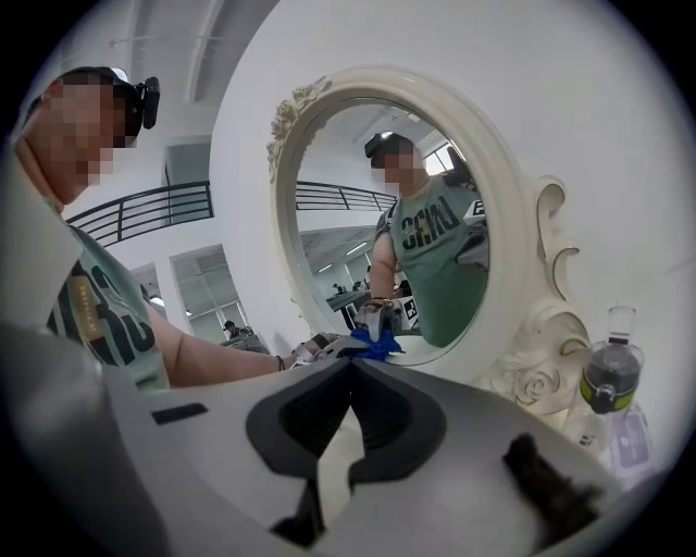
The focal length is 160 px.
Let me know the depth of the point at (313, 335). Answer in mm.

The depth is 494mm.

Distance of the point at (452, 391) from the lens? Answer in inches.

Looks like 2.4in.

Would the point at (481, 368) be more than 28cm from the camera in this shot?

No

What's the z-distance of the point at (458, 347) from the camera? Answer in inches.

I'd estimate 8.1in.

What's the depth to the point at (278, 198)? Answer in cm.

40.9cm.

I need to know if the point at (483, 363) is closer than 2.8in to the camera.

No

